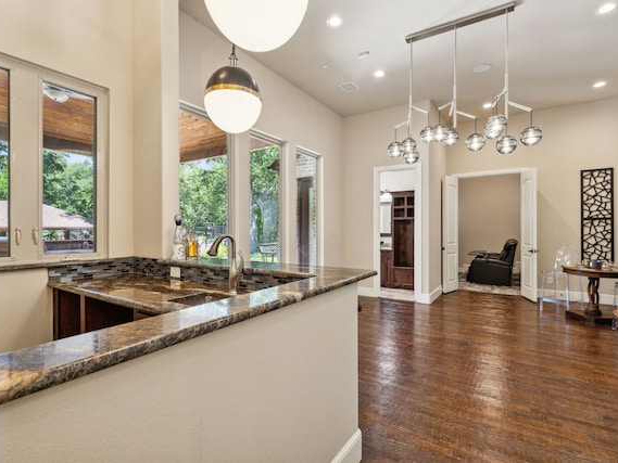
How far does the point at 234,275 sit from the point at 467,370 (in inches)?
90.4

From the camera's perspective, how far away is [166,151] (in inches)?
103

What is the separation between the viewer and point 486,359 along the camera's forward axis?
10.5 ft

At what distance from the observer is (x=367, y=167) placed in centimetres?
612

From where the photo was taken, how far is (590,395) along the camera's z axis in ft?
8.37

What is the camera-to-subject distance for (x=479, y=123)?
6628mm

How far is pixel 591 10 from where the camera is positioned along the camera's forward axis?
323cm

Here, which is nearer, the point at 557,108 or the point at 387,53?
the point at 387,53

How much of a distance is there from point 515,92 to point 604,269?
9.37 feet

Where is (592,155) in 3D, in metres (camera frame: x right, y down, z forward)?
(4.75, -1.27, 5.67)

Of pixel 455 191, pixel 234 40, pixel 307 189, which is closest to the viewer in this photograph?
pixel 234 40

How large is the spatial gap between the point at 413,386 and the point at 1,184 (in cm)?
335

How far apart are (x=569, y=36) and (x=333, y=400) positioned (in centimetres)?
448

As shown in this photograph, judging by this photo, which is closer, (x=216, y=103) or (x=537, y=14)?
(x=216, y=103)

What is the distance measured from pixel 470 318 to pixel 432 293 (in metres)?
1.06

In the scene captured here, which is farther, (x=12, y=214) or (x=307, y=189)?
(x=307, y=189)

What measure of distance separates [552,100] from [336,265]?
4.50m

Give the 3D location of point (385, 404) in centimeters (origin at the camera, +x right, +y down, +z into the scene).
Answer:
(55, 126, 241)

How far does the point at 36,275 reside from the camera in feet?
7.56

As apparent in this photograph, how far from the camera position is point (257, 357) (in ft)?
3.91

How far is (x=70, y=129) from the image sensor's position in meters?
2.56

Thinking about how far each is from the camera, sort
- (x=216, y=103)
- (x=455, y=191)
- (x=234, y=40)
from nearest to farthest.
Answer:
(x=234, y=40)
(x=216, y=103)
(x=455, y=191)

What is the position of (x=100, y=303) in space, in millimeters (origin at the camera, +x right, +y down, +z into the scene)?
(-1420, 488, 2206)
